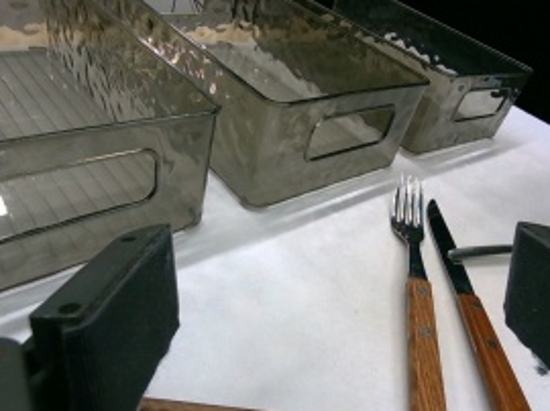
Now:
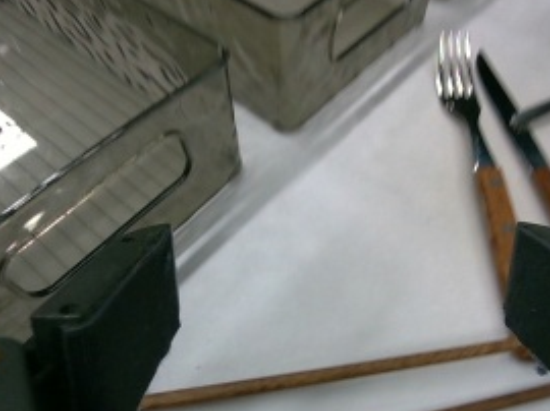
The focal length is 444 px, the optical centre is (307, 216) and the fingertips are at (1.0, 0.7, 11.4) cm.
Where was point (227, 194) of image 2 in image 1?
[179, 238]
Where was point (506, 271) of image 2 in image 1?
[417, 367]
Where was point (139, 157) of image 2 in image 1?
[111, 159]
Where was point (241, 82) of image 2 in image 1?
[224, 158]
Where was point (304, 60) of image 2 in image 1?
[281, 145]
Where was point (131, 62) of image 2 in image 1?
[136, 114]
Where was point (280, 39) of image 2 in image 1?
[266, 119]
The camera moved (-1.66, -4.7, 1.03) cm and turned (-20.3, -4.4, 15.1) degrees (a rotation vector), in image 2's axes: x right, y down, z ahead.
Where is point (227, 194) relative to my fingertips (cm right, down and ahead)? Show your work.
In image 1: (179, 238)
Lens distortion: small
With the camera's turn undone = (179, 238) rotated by (20.3, 4.4, -15.1) degrees = (201, 109)
Parallax in y = 109 - 194 = -85 px
Pixels from centre = 109 - 216 = -107 px
Depth = (focal length * move down - pixels from centre * move ahead) / parallax = (444 * (-4.7) - (-107) * 1.03) / (-85) = (-2086.8 - (-110.21)) / (-85) = -1976.59 / (-85) = 23.3 cm
Right of the camera = (x - centre x) * depth / focal length = (227 - 307) * 23.3 / 444 = -4.2 cm
Down from the camera = (y - centre y) * depth / focal length = (194 - 216) * 23.3 / 444 = -1.2 cm
Offset = (right, down, depth) - fingertips = (-4.2, -1.2, 23.3) - (1.0, 0.7, 11.4) = (-5.2, -1.9, 11.9) cm
Between the fingers? no
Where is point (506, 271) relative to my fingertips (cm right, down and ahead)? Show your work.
In image 1: (417, 367)
Lens distortion: small
With the camera's turn undone = (417, 367) rotated by (20.3, 4.4, -15.1) degrees = (463, 170)
Parallax in y = 170 - 271 = -101 px
Pixels from centre = 170 - 216 = -46 px
Depth = (focal length * move down - pixels from centre * move ahead) / parallax = (444 * (-4.7) - (-46) * 1.03) / (-101) = (-2086.8 - (-47.38)) / (-101) = -2039.42 / (-101) = 20.2 cm
Right of the camera = (x - centre x) * depth / focal length = (506 - 307) * 20.2 / 444 = 9.1 cm
Down from the camera = (y - centre y) * depth / focal length = (271 - 216) * 20.2 / 444 = 2.5 cm
Offset = (right, down, depth) - fingertips = (9.1, 2.5, 20.2) - (1.0, 0.7, 11.4) = (8.1, 1.8, 8.8) cm
Between the fingers? no
